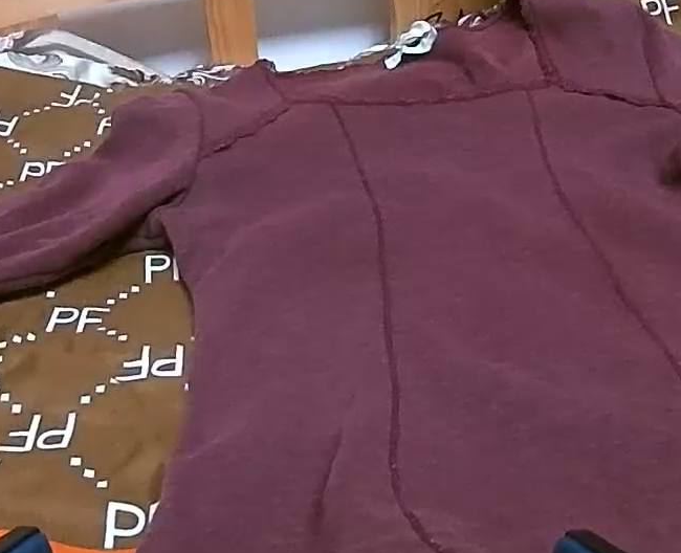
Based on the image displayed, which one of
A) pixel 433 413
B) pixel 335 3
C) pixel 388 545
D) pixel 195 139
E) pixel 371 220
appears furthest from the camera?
pixel 335 3

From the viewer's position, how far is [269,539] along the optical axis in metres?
0.254

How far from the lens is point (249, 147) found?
0.523 metres

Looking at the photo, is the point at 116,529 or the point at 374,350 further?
the point at 374,350

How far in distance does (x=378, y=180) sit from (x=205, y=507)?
27.5cm

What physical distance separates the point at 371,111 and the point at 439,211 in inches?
5.00

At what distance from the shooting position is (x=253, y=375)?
356mm

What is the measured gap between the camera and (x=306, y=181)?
0.491 meters

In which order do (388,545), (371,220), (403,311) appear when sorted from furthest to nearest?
(371,220), (403,311), (388,545)

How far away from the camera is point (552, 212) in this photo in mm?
449

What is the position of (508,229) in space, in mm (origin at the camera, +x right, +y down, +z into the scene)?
(95, -27, 436)

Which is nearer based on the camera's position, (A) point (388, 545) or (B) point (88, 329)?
(A) point (388, 545)

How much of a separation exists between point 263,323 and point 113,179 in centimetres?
19.9

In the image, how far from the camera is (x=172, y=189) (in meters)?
0.489

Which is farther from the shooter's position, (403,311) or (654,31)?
(654,31)

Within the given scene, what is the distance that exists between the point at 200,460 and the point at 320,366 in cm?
7.9

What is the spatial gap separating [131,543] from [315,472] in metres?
0.075

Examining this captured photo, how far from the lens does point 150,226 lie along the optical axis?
1.564 feet

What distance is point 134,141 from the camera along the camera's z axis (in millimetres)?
535

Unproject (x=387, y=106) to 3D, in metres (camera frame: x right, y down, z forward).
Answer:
(0.034, -0.122, 0.551)

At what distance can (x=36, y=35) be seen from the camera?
664mm

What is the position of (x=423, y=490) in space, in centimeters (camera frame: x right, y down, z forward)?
(3.1, 7.9, 28.3)

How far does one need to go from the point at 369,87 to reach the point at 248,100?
0.092 meters
